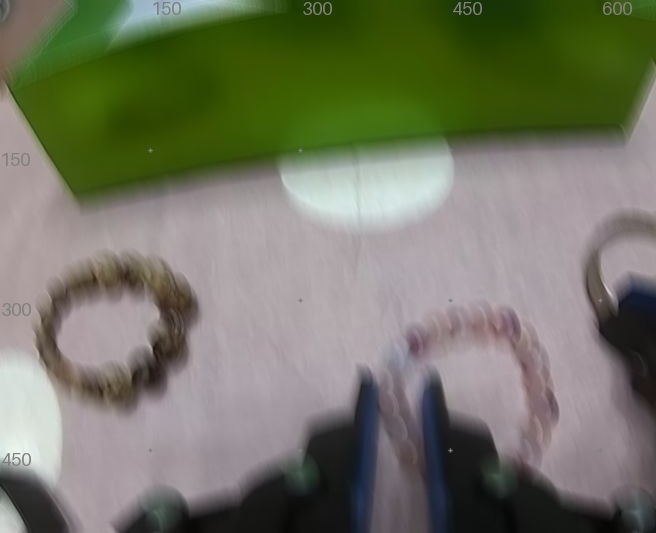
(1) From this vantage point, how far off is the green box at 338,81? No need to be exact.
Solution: Roughly 0.16 metres.
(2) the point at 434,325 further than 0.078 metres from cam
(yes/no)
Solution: Yes.
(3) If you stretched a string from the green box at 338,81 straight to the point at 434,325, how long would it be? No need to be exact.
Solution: Roughly 0.09 metres.
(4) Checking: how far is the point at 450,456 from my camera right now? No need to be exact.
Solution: Roughly 0.08 metres.
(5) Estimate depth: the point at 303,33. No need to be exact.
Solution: Roughly 0.14 metres.
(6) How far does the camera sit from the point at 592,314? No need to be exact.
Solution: Roughly 0.13 metres.
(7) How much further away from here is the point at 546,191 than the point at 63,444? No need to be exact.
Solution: Roughly 0.04 metres.
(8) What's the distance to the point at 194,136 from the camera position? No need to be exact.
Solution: Roughly 0.17 metres.
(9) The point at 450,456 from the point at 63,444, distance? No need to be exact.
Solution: Roughly 0.13 metres.
